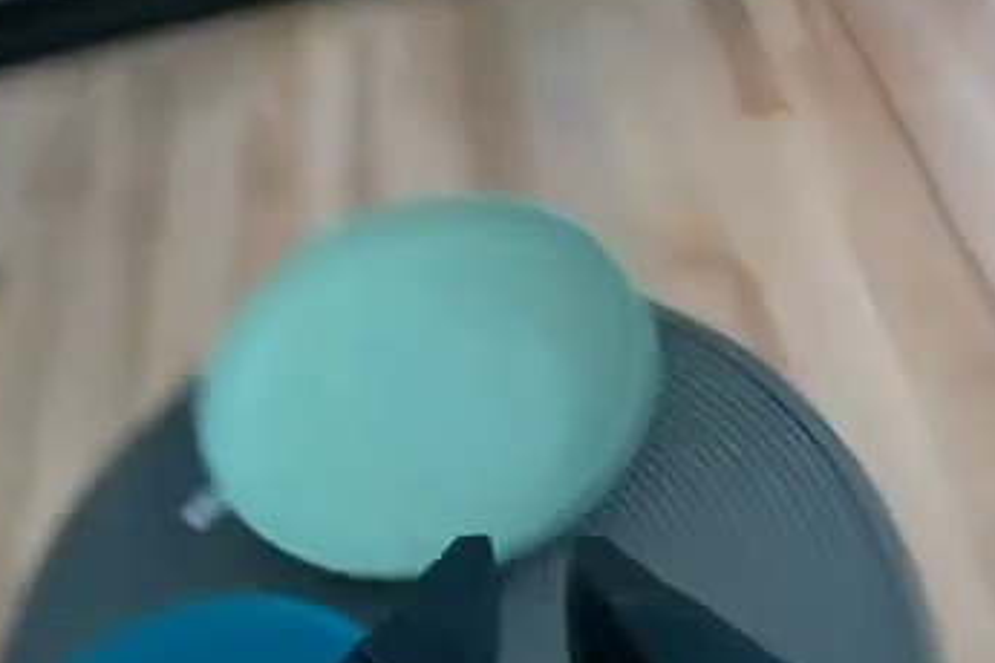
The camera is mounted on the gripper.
Is the pale green plate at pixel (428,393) beyond where the jaws end up after a 200 mm advance along their pointing direction? Return JSON.
Answer:
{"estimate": true}
How far do I need to slide sideways to line up with the pale green plate? I need it in mm. Return JSON. Use signs: + is right.
Answer:
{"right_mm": -25}
